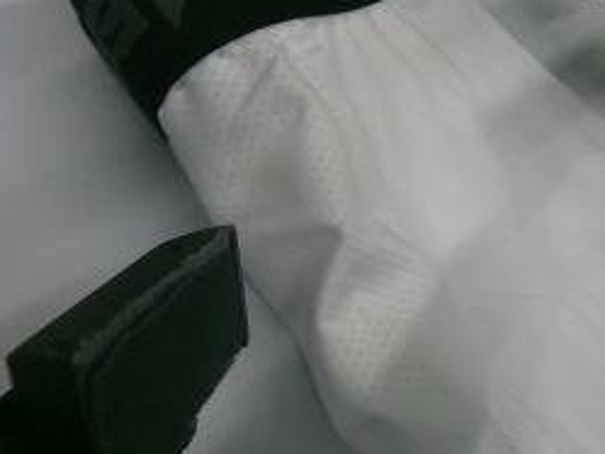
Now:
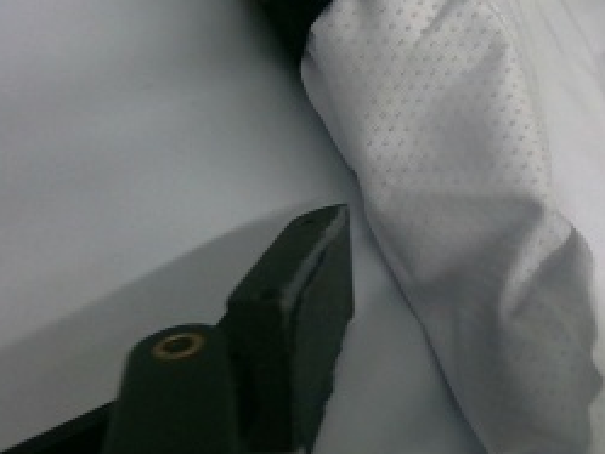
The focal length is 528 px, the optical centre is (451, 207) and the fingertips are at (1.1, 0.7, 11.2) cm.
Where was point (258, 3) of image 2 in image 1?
[128, 96]
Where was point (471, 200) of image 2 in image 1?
[295, 233]
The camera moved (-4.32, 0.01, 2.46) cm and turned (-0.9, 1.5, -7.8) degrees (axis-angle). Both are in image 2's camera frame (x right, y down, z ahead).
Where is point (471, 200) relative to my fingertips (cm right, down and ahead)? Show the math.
Same point in image 1: (295, 233)
Lens distortion: small
With the camera's turn undone = (295, 233) rotated by (0.9, -1.5, 7.8) degrees = (278, 202)
Shift in x = 278 - 471 = -193 px
Pixels from centre = 278 - 451 = -173 px
Depth = (focal length * move right - pixels from centre * move ahead) / shift = (528 * (-4.32) - (-173) * 2.46) / (-193) = (-2280.96 - (-425.58)) / (-193) = -1855.38 / (-193) = 9.6 cm
Right of the camera = (x - centre x) * depth / focal length = (471 - 451) * 9.6 / 528 = 0.4 cm
Down from the camera = (y - centre y) * depth / focal length = (200 - 207) * 9.6 / 528 = -0.1 cm
From the fingertips = (right, down, depth) - fingertips = (0.4, -0.1, 9.6) - (1.1, 0.7, 11.2) = (-0.7, -0.8, -1.6) cm
Between the fingers? maybe
